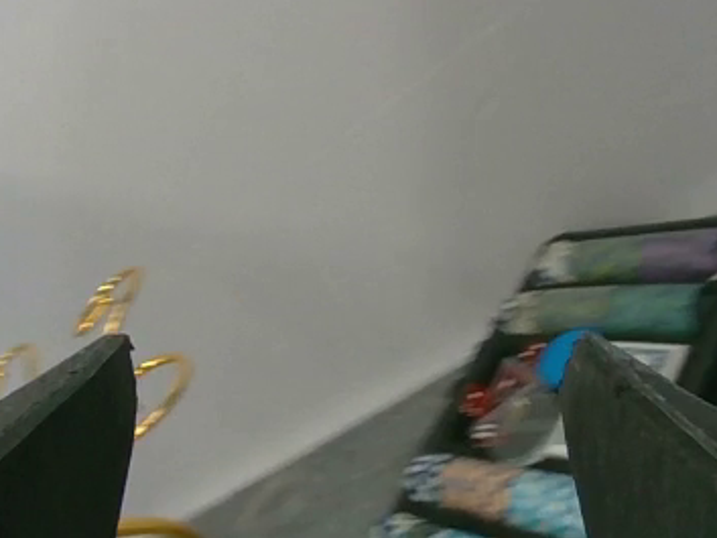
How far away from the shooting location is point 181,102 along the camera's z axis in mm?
726

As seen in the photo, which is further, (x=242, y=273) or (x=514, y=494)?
(x=242, y=273)

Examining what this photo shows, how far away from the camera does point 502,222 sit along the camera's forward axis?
76.9cm

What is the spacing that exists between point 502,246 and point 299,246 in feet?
0.60

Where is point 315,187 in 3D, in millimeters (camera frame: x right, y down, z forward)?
(-37, -71, 764)

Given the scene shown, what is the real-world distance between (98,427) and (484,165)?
0.64 meters

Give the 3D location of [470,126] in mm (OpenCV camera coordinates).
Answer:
(92, -117, 720)

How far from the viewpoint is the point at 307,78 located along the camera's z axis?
0.71 m

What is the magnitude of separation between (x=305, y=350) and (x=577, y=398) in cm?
73.4

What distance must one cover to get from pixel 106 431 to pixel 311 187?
0.64 meters

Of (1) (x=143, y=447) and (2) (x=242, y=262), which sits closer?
(2) (x=242, y=262)

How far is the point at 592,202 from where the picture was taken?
2.462 ft

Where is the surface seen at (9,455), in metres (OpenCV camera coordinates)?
(-0.038, 0.020, 0.094)

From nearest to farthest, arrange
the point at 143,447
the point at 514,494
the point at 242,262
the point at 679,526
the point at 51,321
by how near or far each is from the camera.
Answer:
1. the point at 679,526
2. the point at 514,494
3. the point at 242,262
4. the point at 51,321
5. the point at 143,447

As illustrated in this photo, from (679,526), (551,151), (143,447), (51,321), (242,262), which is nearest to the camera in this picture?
(679,526)

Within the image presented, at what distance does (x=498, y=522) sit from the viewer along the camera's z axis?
22.07 inches

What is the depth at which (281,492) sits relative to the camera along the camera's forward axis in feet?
2.88

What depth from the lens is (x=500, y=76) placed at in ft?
2.28

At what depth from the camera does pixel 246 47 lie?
2.286ft

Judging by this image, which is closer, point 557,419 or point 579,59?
point 557,419

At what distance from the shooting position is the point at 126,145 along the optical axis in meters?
0.75

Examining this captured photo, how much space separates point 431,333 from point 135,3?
0.40 metres

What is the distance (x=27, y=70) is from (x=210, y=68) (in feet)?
0.50
